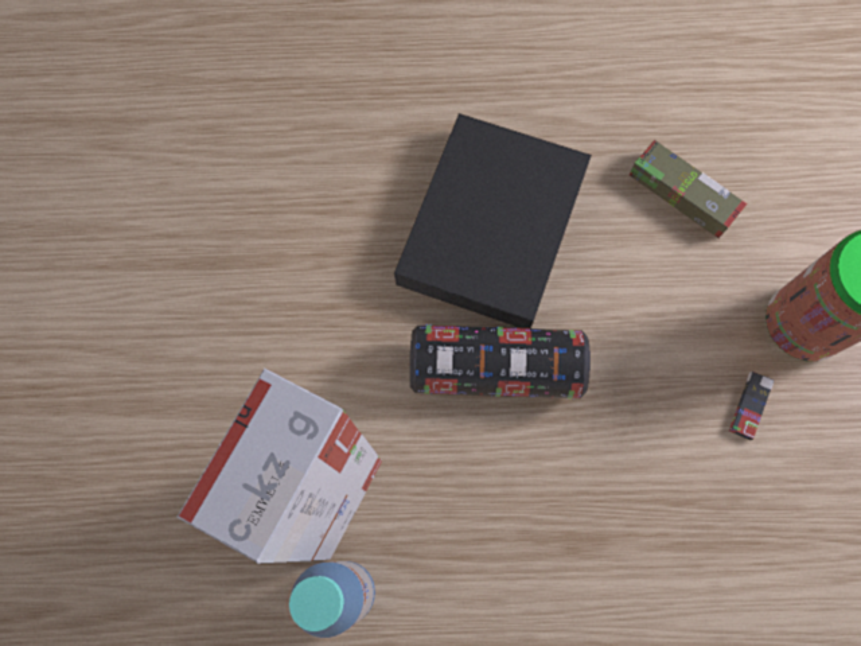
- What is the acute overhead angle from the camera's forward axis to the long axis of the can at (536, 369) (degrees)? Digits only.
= 83
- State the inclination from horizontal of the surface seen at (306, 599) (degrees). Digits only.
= 0
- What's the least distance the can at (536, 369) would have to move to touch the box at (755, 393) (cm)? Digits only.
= 11.7
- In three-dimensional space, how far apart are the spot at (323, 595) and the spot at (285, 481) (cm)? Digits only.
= 11.5
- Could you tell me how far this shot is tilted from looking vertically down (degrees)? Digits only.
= 16
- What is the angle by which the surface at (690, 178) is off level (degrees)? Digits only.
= 0
